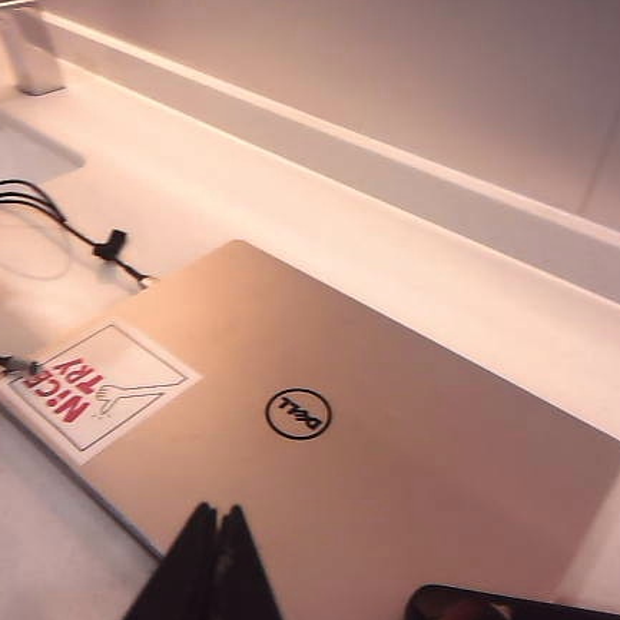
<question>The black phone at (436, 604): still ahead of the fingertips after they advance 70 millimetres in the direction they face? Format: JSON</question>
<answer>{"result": true}</answer>
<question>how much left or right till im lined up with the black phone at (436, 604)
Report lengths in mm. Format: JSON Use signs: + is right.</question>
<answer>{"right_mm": 74}</answer>
